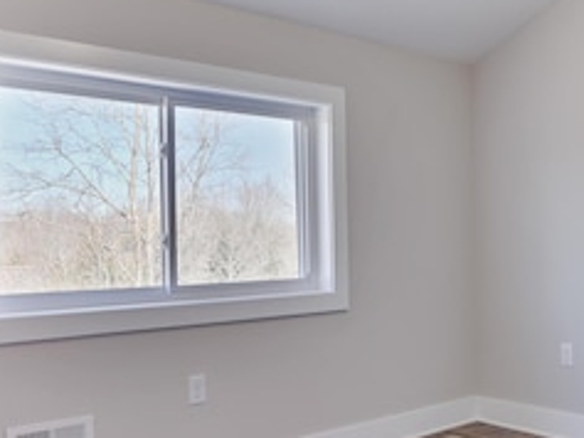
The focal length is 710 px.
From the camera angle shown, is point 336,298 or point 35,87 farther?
point 336,298

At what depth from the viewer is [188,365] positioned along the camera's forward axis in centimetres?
304

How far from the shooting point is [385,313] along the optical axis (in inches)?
141

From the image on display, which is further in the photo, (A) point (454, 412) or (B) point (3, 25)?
(A) point (454, 412)

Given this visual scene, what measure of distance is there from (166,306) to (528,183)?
1905 mm

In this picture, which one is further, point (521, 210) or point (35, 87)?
point (521, 210)

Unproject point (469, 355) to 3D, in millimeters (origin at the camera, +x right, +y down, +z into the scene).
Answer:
(1016, 782, 3887)

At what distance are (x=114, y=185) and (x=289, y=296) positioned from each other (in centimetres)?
86

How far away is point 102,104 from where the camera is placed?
3016mm

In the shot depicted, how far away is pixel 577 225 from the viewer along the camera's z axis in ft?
10.9

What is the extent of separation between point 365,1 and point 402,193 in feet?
3.18

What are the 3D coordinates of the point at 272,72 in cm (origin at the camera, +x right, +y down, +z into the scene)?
(-6, -64, 328)

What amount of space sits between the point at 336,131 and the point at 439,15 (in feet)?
2.52

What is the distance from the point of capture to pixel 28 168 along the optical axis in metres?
2.85

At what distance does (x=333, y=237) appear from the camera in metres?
3.43

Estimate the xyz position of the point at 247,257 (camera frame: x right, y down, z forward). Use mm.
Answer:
(-170, 180, 3342)

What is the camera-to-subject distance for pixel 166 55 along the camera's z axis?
3027 mm

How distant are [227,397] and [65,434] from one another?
0.64 metres

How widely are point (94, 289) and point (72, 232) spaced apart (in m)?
0.23

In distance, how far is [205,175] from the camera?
3.24 m

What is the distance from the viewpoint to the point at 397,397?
3604mm
